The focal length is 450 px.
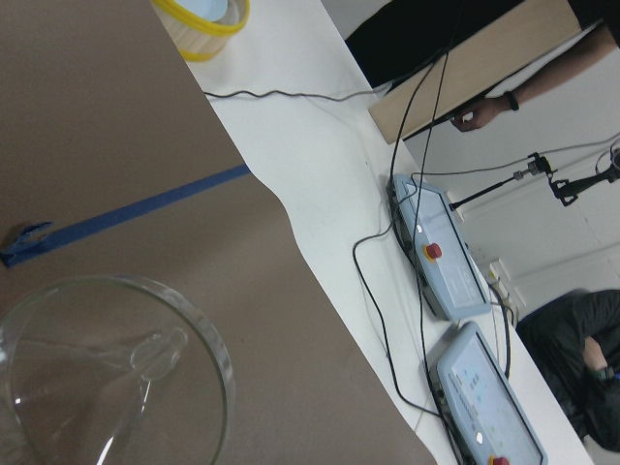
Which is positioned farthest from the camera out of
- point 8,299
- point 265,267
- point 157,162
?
point 265,267

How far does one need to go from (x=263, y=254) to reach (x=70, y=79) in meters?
0.192

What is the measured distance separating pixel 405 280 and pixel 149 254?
1.785 feet

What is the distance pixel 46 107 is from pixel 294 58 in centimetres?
58.6

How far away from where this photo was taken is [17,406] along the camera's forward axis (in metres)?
0.215

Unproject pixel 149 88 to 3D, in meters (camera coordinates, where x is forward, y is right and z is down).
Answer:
(0.364, -0.130, -0.118)

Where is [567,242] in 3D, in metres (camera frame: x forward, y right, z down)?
(2.132, 1.221, 0.040)

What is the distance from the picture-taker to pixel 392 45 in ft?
4.022

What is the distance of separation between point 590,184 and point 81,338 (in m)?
1.068

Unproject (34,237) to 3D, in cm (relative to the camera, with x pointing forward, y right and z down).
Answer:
(25.3, -15.5, 0.2)

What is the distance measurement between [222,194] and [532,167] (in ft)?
3.008

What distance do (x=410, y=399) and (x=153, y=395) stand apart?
466 millimetres

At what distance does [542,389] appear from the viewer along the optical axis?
1.036 m

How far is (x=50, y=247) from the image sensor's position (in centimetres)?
25.7

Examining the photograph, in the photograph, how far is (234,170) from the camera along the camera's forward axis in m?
0.401

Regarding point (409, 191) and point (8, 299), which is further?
point (409, 191)

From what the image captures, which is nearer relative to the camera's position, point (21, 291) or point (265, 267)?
point (21, 291)

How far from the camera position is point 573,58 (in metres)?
1.240

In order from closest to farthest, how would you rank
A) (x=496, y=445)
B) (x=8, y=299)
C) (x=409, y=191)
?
1. (x=8, y=299)
2. (x=496, y=445)
3. (x=409, y=191)

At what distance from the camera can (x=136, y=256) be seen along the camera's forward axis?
29.4 cm

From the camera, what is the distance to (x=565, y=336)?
4.466 ft

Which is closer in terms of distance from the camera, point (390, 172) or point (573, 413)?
point (390, 172)

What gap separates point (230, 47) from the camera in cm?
66.4
